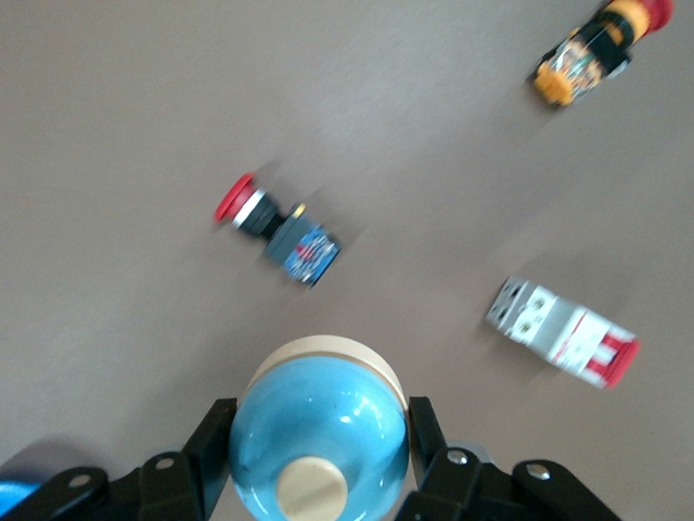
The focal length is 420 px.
Prompt: Edge to edge, how wide is the white circuit breaker seen at (561, 334)? Tell me briefly.
Response: For the white circuit breaker seen at (561, 334), the width is 4.0 centimetres.

Prompt: Distance of the white circuit breaker seen at (561, 334) from the lens? Tell me briefly.
Response: The camera is separated from the white circuit breaker seen at (561, 334) by 25.4 centimetres.

Prompt: How far off is the red push button seen at (277, 228) from whoever took this picture? Tell me briefly.
Response: The camera is separated from the red push button seen at (277, 228) by 26.8 centimetres.

